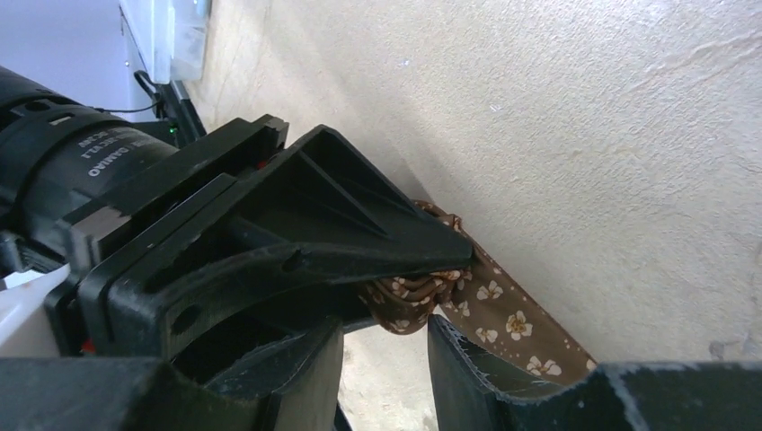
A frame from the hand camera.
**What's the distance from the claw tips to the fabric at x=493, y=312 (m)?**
I'd put it at 0.047 meters.

